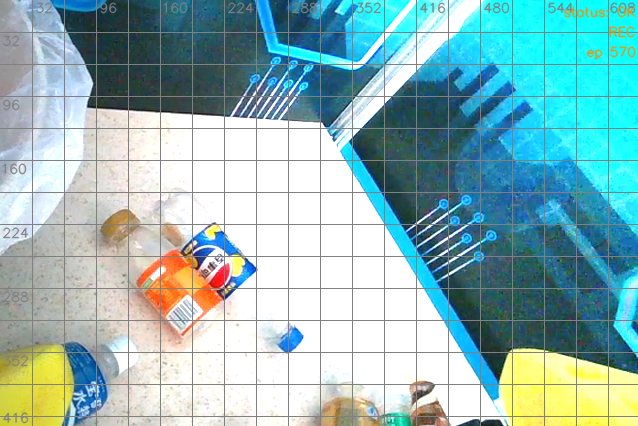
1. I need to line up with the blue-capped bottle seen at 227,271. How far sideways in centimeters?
left 6.5 cm
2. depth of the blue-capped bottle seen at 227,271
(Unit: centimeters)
49.4 cm
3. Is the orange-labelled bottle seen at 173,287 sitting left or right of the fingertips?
left
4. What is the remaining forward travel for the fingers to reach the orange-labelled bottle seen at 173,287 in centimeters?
29.0 cm
